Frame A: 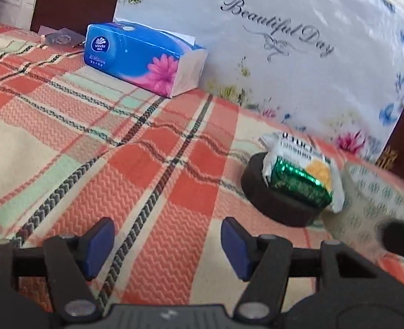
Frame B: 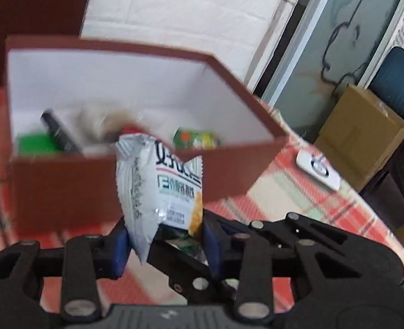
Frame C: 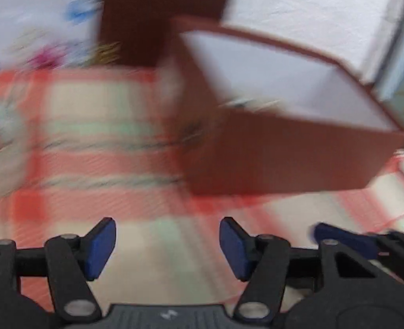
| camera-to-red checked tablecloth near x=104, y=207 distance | 8.9 in |
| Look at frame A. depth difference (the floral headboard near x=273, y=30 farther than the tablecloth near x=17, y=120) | 7.0 in |
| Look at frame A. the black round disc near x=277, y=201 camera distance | 8.5 in |
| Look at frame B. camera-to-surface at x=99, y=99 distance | 14.6 in |
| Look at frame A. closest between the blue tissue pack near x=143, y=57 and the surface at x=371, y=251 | the surface at x=371, y=251 |
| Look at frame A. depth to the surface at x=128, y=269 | 5.5 in |
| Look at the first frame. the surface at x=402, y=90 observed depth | 14.9 in |
